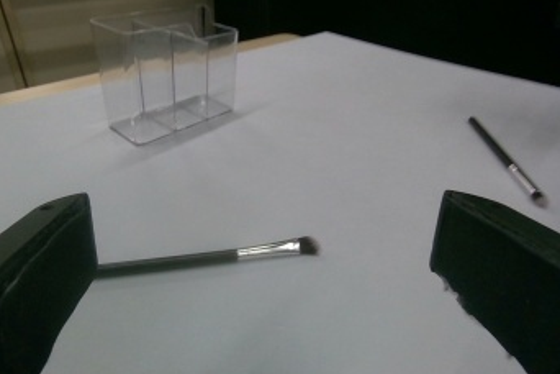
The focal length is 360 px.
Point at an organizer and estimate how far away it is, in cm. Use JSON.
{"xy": [166, 50], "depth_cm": 29.7}
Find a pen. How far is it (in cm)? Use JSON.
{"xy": [514, 169], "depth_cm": 31.1}
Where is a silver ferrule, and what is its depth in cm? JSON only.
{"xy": [284, 248], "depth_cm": 23.0}
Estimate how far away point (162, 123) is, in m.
0.332
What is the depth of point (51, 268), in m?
0.070
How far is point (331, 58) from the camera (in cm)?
56.7
